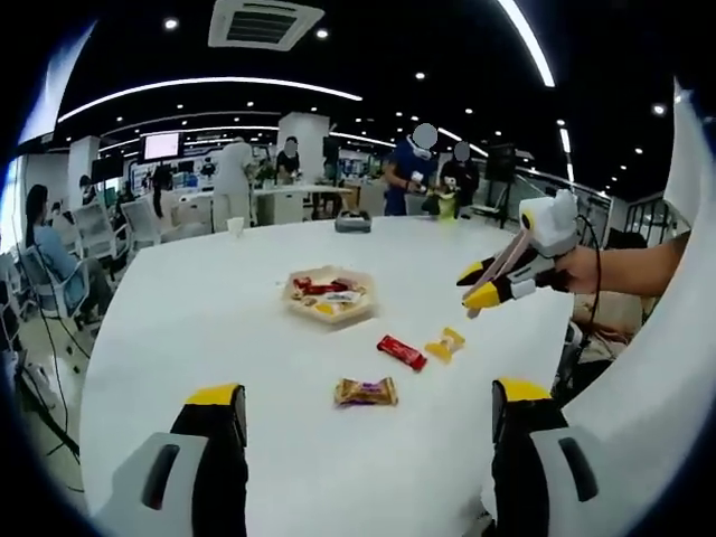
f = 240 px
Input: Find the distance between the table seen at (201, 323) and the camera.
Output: Around 0.37 m
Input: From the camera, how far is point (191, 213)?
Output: Around 1.97 m
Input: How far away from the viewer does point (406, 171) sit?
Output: Around 1.61 m
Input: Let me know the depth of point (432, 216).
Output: Around 1.75 m
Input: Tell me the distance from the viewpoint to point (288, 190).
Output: Around 2.70 m
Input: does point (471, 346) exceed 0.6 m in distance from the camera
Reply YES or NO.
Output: NO
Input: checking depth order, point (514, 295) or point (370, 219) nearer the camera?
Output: Point (514, 295)
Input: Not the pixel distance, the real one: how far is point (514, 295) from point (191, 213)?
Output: Around 2.73 m
